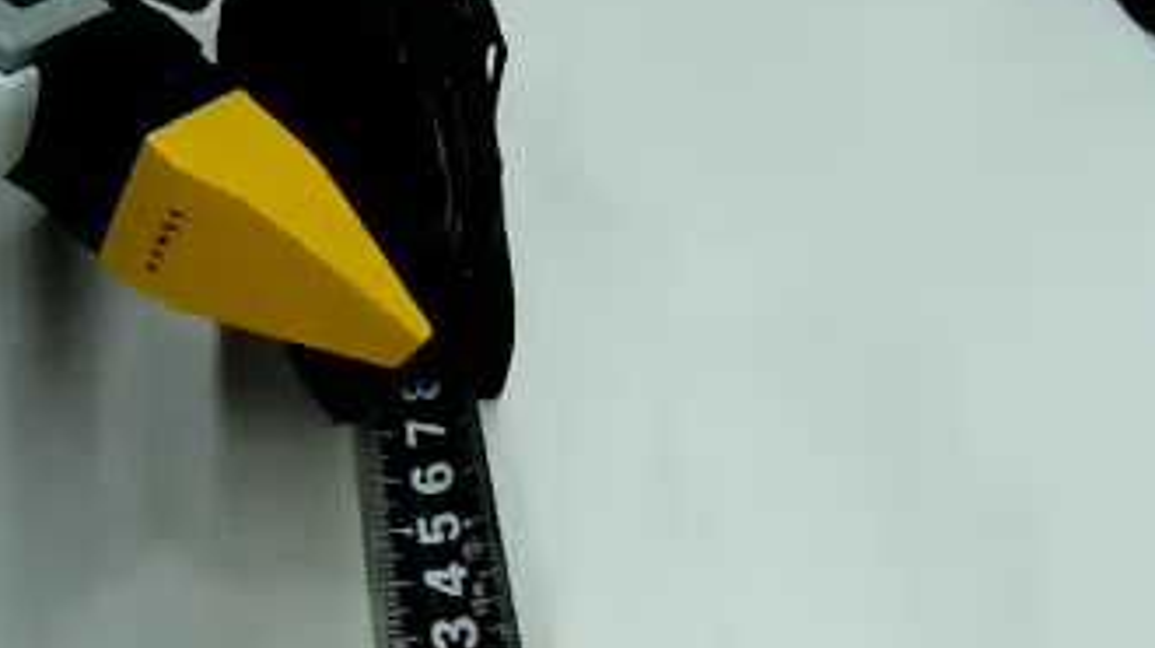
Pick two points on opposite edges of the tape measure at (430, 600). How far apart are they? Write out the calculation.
Actual span ≈ 2.3 cm
Edges: (376, 610), (510, 586)
Span in the image = √((510 - 376)² + (610 - 586)²) = 136 px
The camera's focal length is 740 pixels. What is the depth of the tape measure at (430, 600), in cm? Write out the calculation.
Depth = focal length · actual span / span in the image = 740 · 2.3 / 136 = 12.5 cm
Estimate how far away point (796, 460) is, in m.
0.146
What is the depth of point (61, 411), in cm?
16.4
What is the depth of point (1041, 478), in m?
0.137
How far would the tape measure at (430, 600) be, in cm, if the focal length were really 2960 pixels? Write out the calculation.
Depth = focal length · actual span / span in the image = 2960 · 2.3 / 136 = 50.1 cm
